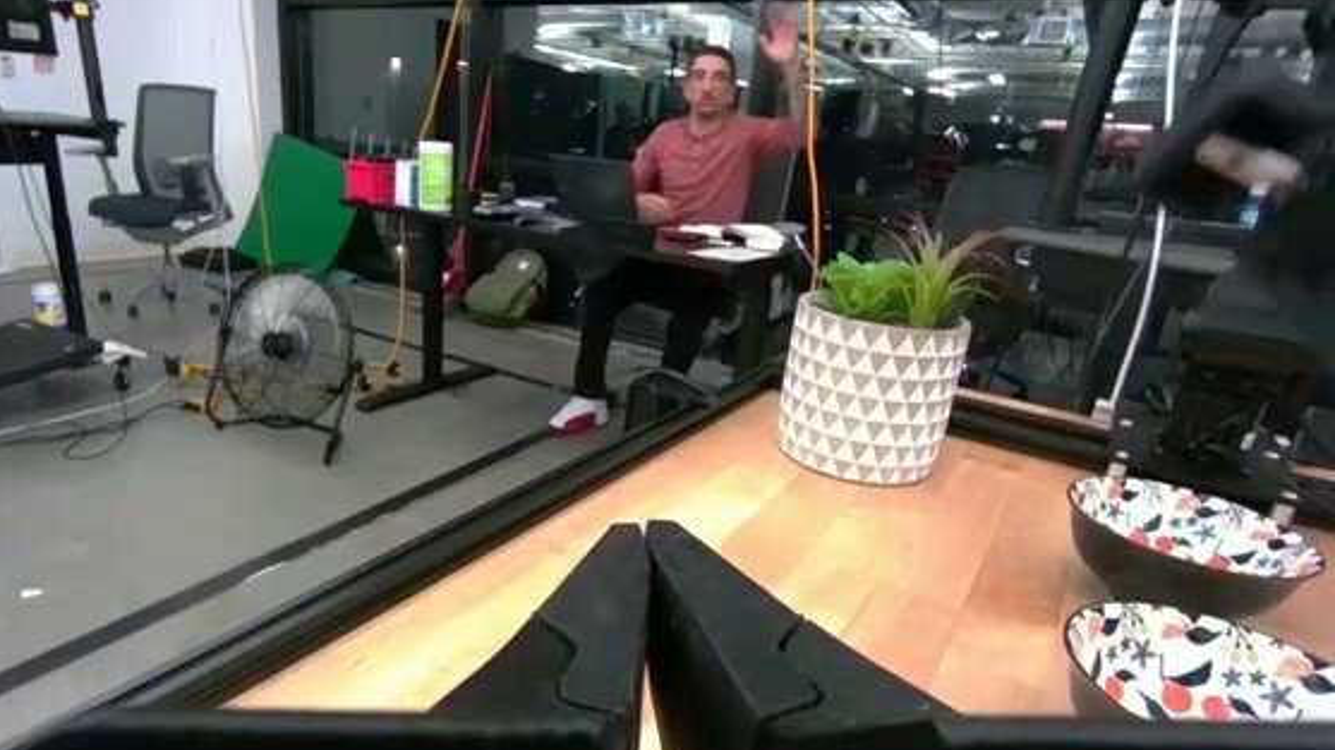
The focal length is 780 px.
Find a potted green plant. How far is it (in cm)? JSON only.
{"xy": [880, 327], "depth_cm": 56.5}
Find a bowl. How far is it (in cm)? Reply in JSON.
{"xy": [1173, 664], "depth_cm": 35.5}
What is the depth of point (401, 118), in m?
3.751
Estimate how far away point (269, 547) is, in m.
1.953
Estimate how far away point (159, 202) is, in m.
3.315
